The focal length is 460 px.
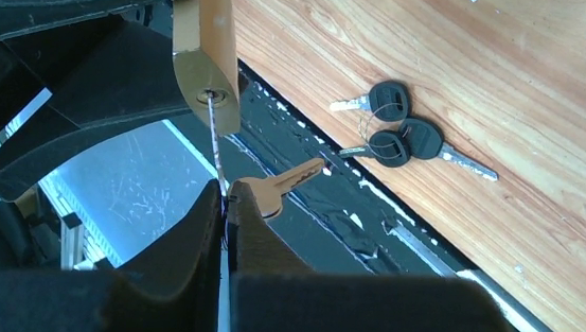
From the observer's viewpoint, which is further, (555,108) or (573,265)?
(573,265)

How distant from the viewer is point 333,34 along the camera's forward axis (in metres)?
0.32

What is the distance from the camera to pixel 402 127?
0.30 meters

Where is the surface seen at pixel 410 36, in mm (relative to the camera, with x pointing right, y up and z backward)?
(71, 79, -280)

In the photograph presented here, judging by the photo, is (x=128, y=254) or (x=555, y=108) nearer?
(x=555, y=108)

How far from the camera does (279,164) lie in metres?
0.40

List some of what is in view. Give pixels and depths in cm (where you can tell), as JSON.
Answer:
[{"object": "padlock", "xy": [207, 58], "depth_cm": 12.9}, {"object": "silver key", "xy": [215, 149]}]

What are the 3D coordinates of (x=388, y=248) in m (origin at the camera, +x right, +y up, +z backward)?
(0.070, -0.061, -0.355)

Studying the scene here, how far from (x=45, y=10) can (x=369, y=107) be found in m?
0.23

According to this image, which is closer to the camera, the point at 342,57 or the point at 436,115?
the point at 436,115

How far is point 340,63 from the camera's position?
32.0cm

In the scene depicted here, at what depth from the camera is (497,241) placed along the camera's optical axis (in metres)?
0.30

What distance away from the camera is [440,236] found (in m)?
0.33

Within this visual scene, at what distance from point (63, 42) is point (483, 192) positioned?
0.25m

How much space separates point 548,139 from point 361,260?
0.557 feet

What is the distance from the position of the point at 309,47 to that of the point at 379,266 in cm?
17.6

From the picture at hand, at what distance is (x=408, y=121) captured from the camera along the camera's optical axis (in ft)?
0.97

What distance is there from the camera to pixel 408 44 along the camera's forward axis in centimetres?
28.3
